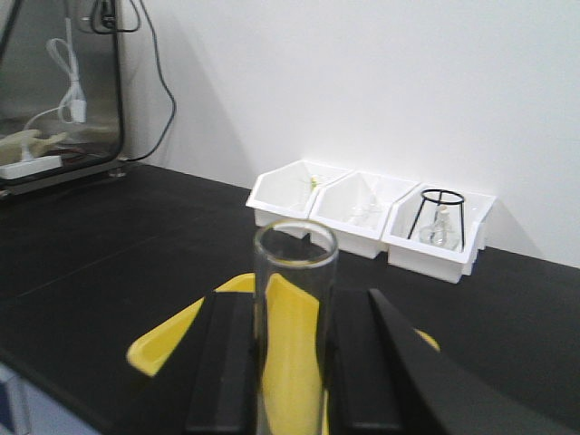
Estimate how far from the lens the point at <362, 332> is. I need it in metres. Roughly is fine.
about 0.10 metres
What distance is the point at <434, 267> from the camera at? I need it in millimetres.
about 817 millimetres
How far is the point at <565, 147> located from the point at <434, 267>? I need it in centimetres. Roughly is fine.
about 34 centimetres
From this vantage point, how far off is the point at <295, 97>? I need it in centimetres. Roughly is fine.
about 113 centimetres
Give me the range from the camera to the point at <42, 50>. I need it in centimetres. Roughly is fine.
about 110 centimetres
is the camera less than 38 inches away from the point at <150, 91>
no
